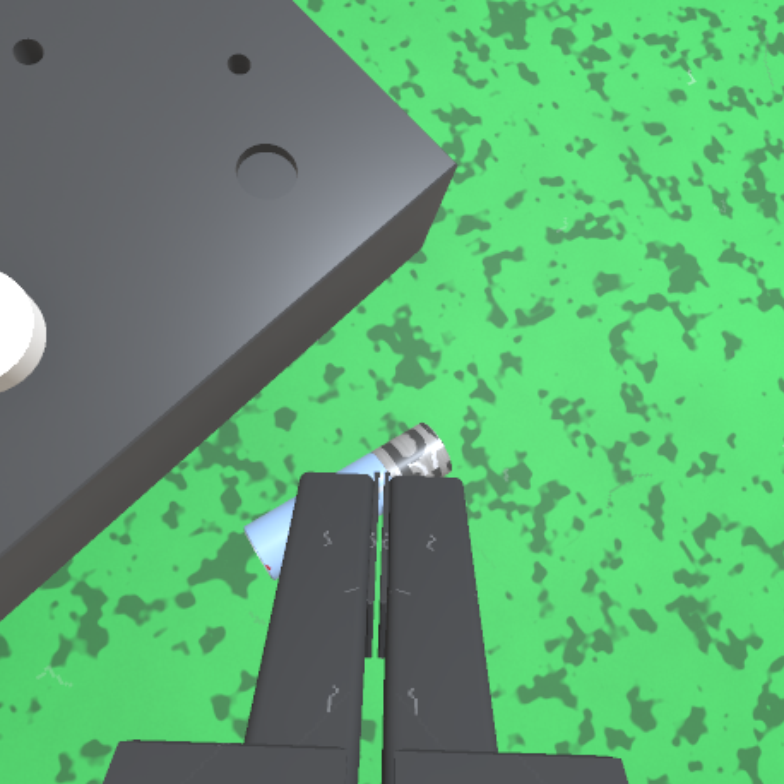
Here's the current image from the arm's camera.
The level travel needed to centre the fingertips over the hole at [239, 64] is 10 centimeters.
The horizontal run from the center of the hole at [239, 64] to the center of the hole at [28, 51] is 4 centimeters.
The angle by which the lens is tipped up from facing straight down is 16 degrees.
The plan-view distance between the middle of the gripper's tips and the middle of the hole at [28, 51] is 11 centimeters.
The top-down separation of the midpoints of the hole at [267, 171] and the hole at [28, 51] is 5 centimeters.
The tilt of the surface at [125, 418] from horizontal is 0 degrees.
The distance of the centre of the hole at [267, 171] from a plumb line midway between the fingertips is 7 centimeters.
